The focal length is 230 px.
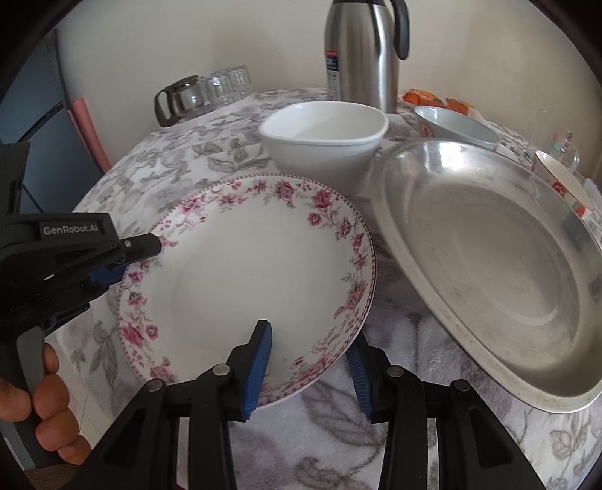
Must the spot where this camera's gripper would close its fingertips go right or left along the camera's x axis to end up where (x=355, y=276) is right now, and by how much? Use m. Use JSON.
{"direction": "right", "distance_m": 0.027}

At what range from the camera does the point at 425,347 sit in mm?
118

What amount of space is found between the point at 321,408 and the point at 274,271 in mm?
89

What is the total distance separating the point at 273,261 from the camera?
15.6 centimetres

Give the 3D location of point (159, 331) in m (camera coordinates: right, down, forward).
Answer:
(-0.096, 0.043, 0.126)

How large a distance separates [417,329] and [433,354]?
1.9 centimetres

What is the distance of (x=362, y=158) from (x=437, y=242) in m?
0.084

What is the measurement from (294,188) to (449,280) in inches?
5.06

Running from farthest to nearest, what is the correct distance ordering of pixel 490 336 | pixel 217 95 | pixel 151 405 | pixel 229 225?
pixel 217 95
pixel 229 225
pixel 490 336
pixel 151 405

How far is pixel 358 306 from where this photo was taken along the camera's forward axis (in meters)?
0.112

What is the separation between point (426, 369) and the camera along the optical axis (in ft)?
0.364

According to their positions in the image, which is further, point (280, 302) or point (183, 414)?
point (280, 302)

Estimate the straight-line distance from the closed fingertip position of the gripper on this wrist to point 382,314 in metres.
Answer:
0.046

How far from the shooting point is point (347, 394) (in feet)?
0.362

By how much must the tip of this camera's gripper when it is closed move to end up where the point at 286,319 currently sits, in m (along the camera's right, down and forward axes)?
(-0.012, -0.006, 0.001)

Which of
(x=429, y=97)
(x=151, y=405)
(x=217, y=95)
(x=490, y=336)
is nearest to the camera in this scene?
(x=151, y=405)

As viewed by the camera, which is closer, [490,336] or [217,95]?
[490,336]

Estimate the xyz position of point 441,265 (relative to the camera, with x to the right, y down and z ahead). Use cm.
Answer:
(7.8, -0.1, 11.7)

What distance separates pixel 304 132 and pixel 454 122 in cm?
20.5

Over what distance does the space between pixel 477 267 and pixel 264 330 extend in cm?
12.9

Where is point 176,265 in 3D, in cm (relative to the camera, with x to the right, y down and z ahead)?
(-10.0, 0.0, 16.1)

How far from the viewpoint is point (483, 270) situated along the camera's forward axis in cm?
11.3

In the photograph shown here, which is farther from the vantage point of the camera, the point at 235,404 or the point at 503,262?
the point at 503,262

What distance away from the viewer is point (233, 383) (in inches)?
2.83

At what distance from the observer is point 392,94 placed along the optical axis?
283mm

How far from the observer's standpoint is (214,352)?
0.121 metres

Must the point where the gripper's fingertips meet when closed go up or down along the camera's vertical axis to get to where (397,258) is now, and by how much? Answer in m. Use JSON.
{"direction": "up", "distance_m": 0.039}
